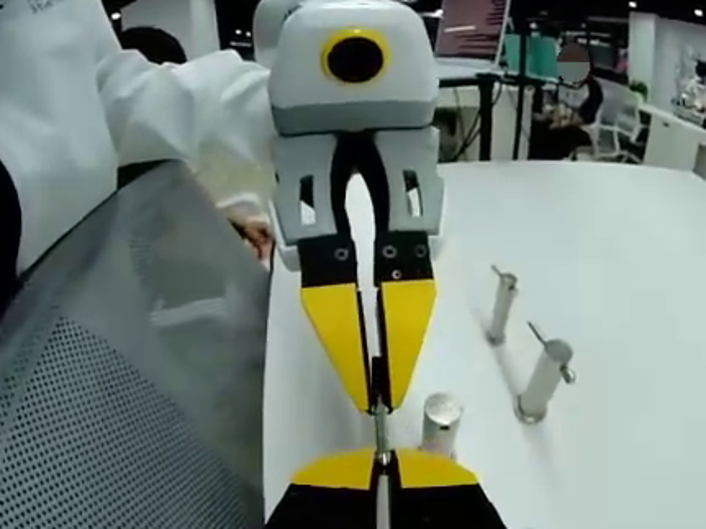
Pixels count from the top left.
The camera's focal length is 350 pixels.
Depth estimate for point (146, 320), please. -> 8.9 inches.
closer one? point (531, 136) / point (207, 200) -> Point (207, 200).
What's the range from the camera to point (377, 393)? -> 4.6 inches.
Check: point (325, 4) nearer than 8 inches to camera? -> Yes.
